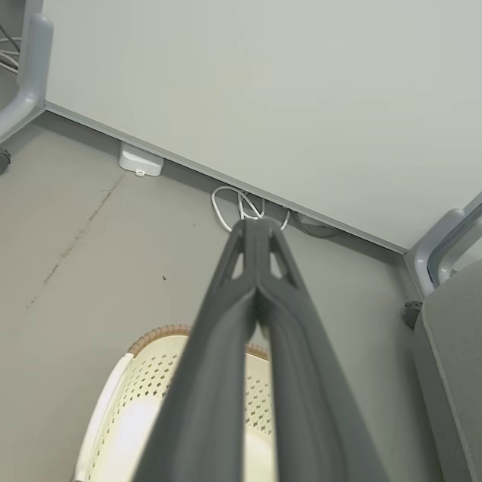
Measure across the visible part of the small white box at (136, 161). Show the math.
Physical size ≈ 9.3 cm
Endpoints: (120, 154), (161, 171)
Size in the image = √((161 - 120)² + (171 - 154)²) = 44 px
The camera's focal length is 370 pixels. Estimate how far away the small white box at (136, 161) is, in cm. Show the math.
Distance = focal length · physical size / size in the image = 370 · 9.3 / 44 = 78.2 cm
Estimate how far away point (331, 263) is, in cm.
90.0
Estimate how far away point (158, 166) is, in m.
0.838
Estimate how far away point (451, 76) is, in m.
0.685
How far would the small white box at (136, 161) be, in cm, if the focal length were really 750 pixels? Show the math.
Distance = focal length · physical size / size in the image = 750 · 9.3 / 44 = 158.5 cm
